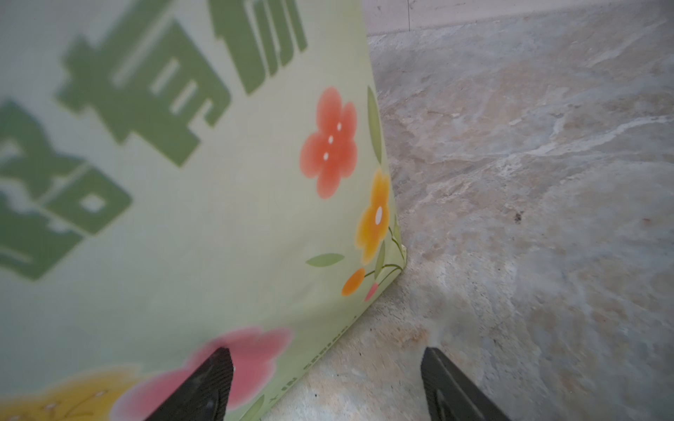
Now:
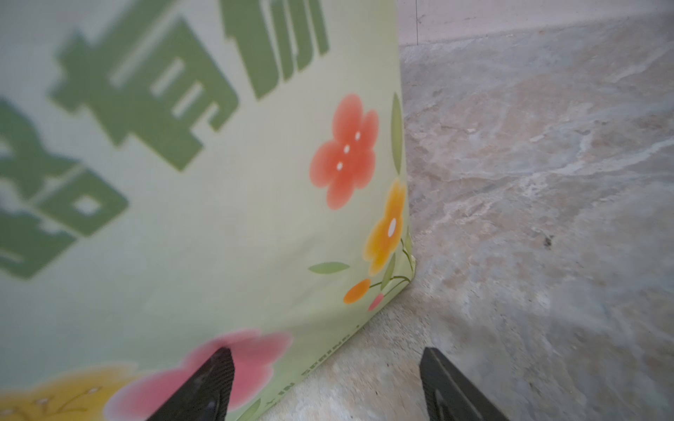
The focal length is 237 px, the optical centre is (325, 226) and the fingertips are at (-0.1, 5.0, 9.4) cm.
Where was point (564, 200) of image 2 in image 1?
[535, 179]
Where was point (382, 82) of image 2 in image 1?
[356, 76]
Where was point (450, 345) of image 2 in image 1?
[426, 310]
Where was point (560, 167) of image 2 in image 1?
[534, 149]
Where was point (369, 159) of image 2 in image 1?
[351, 149]
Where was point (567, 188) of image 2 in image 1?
[539, 167]
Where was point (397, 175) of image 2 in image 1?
[379, 165]
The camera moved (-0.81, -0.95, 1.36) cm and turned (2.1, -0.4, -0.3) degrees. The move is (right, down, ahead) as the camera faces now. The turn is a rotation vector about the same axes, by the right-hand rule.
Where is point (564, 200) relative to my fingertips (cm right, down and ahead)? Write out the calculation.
Match in image 1: (535, 179)
Lens distortion: small
Corrected for the turn = (535, 179) rotated by (-2.1, 0.4, 0.3) degrees = (537, 189)
Disparity in x = 537 - 564 = -27 px
Pixels from centre = 537 - 325 = 212 px
Depth = (focal length × move right - pixels from centre × move ahead) / disparity = (237 × (-0.81) - 212 × 1.36) / (-27) = (-191.97 - 288.32) / (-27) = -480.29 / (-27) = 17.8 cm
Right of the camera ≈ 18.1 cm
Down from the camera ≈ -1.9 cm
From the fingertips = (right, down, depth) - fingertips = (18.1, -1.9, 17.8) - (-0.1, 5.0, 9.4) = (18.2, -6.9, 8.4) cm
Would closing now pinch that exact spot? no
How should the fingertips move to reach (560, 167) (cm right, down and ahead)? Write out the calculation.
Match in image 1: (534, 149)
Lens distortion: small
Corrected for the turn = (534, 149) rotated by (-2.1, 0.4, 0.3) degrees = (535, 159)
Disparity in x = 535 - 560 = -25 px
Pixels from centre = 535 - 325 = 210 px
Depth = (focal length × move right - pixels from centre × move ahead) / disparity = (237 × (-0.81) - 210 × 1.36) / (-25) = (-191.97 - 285.6) / (-25) = -477.57 / (-25) = 19.1 cm
Right of the camera ≈ 19.1 cm
Down from the camera ≈ -4.5 cm
From the fingertips = (right, down, depth) - fingertips = (19.1, -4.5, 19.1) - (-0.1, 5.0, 9.4) = (19.2, -9.5, 9.7) cm
Would closing now pinch that exact spot? no
